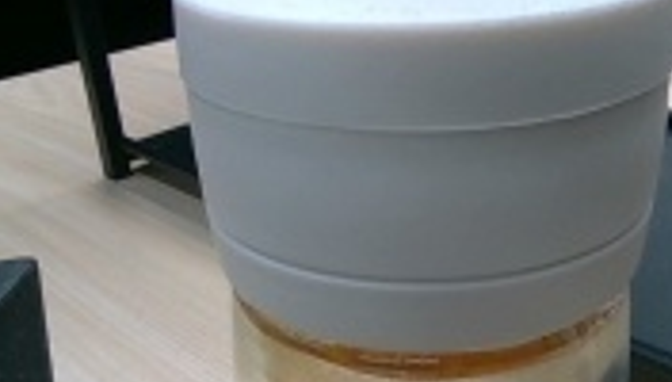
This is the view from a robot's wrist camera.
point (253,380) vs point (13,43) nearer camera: point (253,380)
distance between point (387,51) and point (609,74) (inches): 0.9
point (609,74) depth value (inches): 3.1
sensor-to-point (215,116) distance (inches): 3.5
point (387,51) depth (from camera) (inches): 3.0
